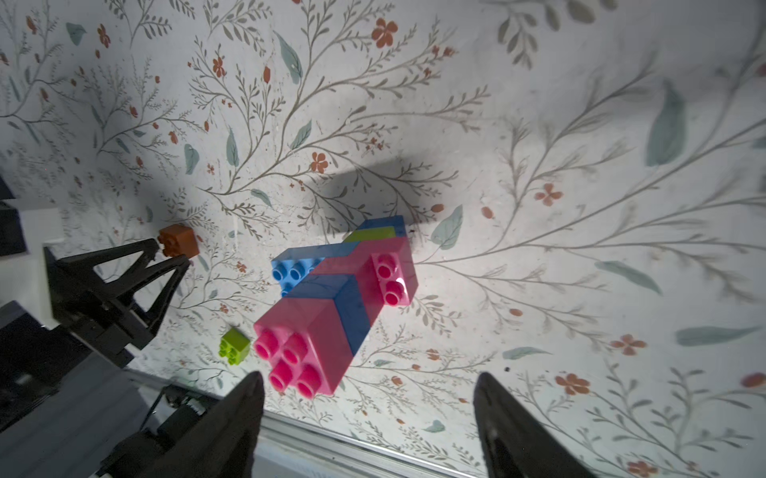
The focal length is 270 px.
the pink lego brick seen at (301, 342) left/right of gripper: left
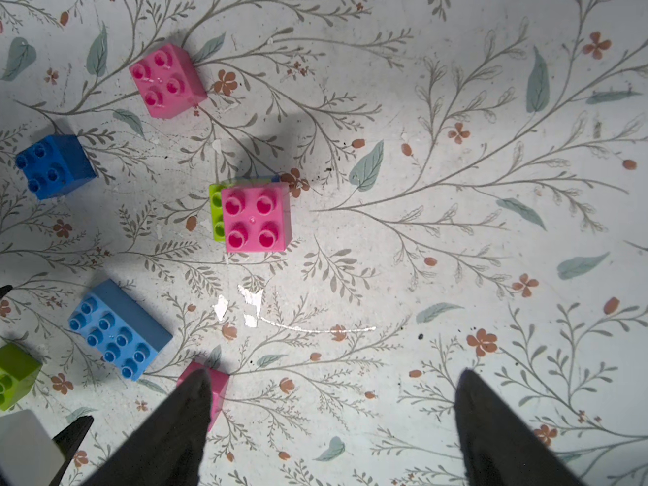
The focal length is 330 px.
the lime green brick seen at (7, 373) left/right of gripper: left
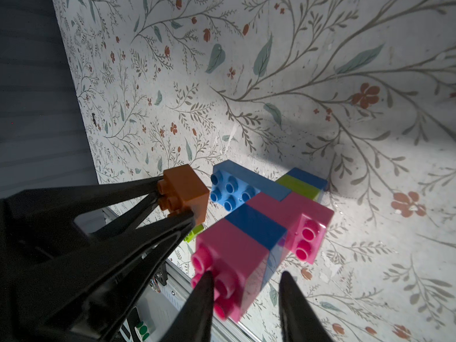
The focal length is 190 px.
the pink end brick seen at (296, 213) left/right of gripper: right
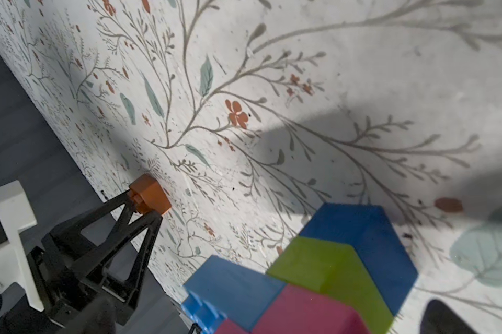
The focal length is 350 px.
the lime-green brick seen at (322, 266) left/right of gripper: right
